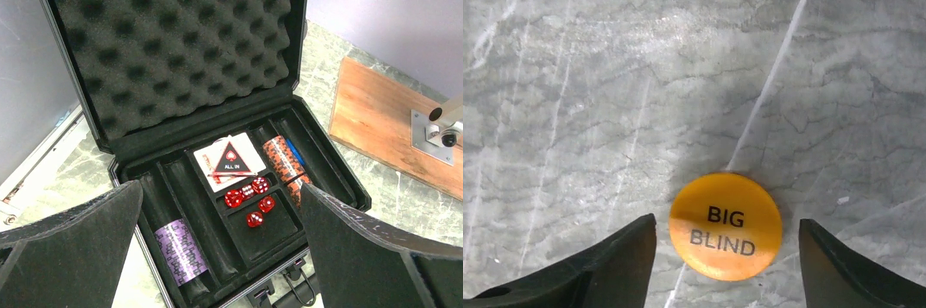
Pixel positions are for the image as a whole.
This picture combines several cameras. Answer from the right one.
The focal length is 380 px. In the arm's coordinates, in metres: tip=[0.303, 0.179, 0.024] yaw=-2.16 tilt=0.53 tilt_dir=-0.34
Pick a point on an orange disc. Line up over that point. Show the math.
Orange disc: at (724, 226)
Where the gripper would land: (727, 220)
Offset right in the image: about -0.001 m
Offset up in the image: about -0.003 m
Image right, in the arm's axes = (cos(yaw), sin(yaw)) = (cos(-2.16), sin(-2.16)) = (-0.556, -0.831)
Image up, in the arm's axes = (-sin(yaw), cos(yaw)) = (0.831, -0.556)
Move = offset right * image right + offset up * image up = -0.001 * (-0.556, -0.831) + (-0.003) * (0.831, -0.556) = (-0.002, 0.002) m
Goal = tip + move = (0.303, 0.179) + (-0.002, 0.002) = (0.301, 0.181) m
Distance to move = sqrt((-0.002)^2 + 0.002^2) = 0.003 m
Already lined up (within 0.02 m)? 0.003 < 0.02, so yes
